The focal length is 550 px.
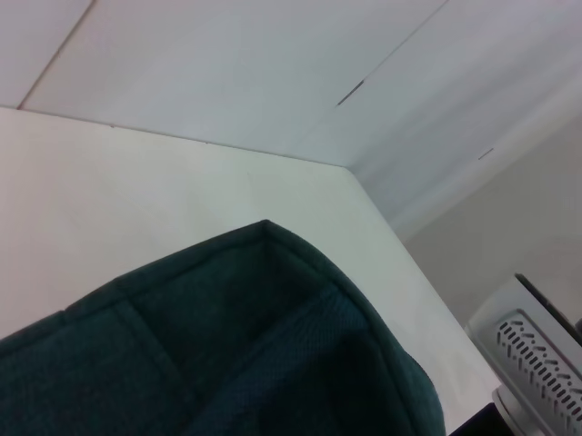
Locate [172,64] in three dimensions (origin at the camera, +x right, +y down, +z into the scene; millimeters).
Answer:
(-98, -136, 483)

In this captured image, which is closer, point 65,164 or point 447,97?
point 65,164

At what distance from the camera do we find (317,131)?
757 millimetres

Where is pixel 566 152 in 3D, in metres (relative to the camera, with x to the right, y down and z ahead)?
(0.809, -0.198, 1.609)

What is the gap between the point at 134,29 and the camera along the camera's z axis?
0.43 meters

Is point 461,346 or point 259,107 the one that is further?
point 461,346

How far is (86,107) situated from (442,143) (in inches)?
31.42

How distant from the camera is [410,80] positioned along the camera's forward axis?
2.533 feet

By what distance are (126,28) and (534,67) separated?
81.6 centimetres

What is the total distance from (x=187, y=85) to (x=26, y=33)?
0.17 metres

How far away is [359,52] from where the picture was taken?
632 mm

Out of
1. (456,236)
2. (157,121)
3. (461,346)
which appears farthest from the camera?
(456,236)

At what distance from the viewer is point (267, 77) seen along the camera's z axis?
22.81 inches

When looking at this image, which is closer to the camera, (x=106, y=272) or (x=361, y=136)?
(x=106, y=272)

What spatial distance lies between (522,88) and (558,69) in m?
0.09

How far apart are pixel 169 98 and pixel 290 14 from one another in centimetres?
13.6

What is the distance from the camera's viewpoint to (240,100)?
0.59m

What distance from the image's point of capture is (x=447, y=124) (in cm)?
102.8

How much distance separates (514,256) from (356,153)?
1014mm

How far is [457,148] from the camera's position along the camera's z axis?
1.21 m

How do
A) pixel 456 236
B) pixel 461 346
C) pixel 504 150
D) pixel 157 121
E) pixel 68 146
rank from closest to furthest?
pixel 68 146
pixel 157 121
pixel 461 346
pixel 504 150
pixel 456 236

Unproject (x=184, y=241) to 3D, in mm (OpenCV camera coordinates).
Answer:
(-90, 18, 491)

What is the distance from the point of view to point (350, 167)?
95.6 cm
